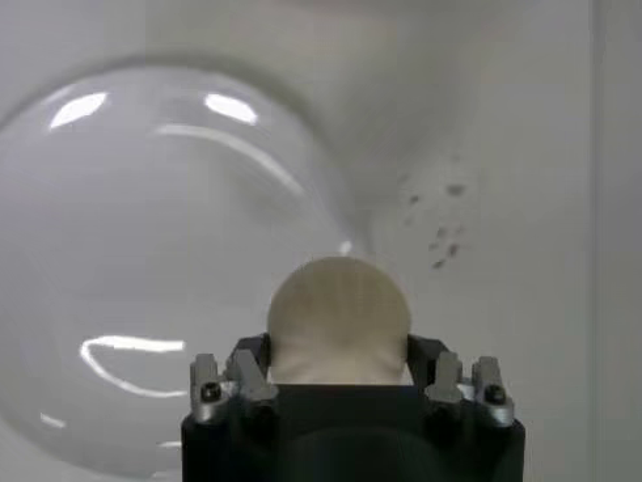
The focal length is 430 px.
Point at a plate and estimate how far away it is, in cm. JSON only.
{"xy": [129, 235], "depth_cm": 35.1}
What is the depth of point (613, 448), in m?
0.439
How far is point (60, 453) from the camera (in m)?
0.334
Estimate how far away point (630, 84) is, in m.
0.410
